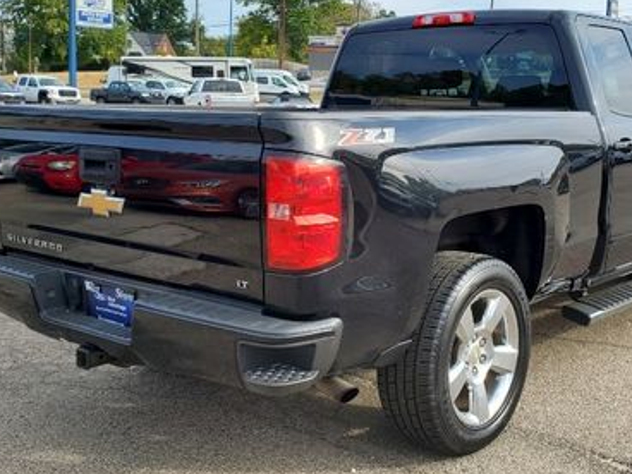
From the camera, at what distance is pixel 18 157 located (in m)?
3.81

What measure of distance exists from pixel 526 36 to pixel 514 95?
1.01 ft

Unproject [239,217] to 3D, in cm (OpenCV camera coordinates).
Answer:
(-26, -7, 287)

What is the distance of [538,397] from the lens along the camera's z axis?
4.11 meters

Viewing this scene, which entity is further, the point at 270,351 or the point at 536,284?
the point at 536,284

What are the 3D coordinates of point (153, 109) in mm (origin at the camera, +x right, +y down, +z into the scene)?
(-630, -499, 3247)

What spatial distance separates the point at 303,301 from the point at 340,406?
1375mm

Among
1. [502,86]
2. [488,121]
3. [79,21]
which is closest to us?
[488,121]

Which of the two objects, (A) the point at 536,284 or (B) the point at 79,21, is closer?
(A) the point at 536,284

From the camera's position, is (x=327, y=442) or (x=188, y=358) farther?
(x=327, y=442)

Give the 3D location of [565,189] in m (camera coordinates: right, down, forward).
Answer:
(1.16, -0.22, 3.80)

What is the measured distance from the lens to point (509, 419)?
366cm

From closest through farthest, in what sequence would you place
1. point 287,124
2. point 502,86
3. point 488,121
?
1. point 287,124
2. point 488,121
3. point 502,86

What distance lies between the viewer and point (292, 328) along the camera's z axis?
2766mm

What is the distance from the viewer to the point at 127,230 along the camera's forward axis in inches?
129

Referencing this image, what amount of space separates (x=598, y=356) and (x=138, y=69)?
2009 inches

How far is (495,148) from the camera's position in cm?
343

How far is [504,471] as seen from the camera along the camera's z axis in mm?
3336

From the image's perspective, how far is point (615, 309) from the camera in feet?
13.6

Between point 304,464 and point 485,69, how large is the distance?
229 centimetres

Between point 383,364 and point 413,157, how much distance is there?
79 centimetres

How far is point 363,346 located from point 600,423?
1467 millimetres

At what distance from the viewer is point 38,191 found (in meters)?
3.69
